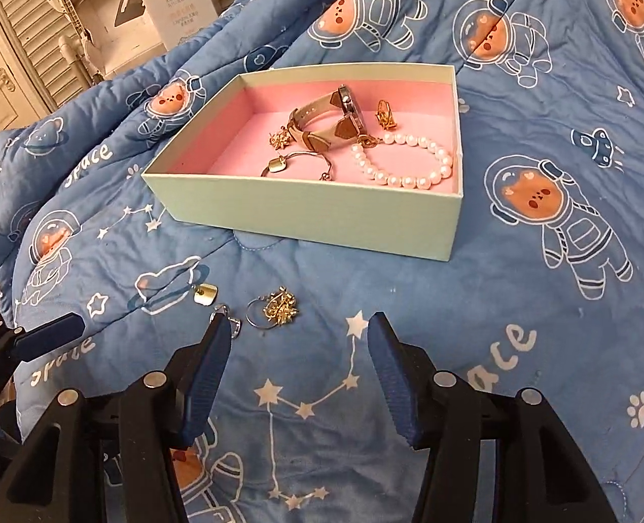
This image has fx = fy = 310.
Between point (419, 456) and point (185, 8), the nearer to the camera turns out to be point (419, 456).
Of point (179, 465) and point (63, 320), the one with the larger depth is point (63, 320).
The distance from point (179, 465) to point (63, 320) is 0.116 meters.
Point (379, 143) lies at roughly 0.224 meters from the camera.
Point (169, 209) is at a depth of 0.211 meters.
The camera depth at point (536, 151) is 0.186 meters.
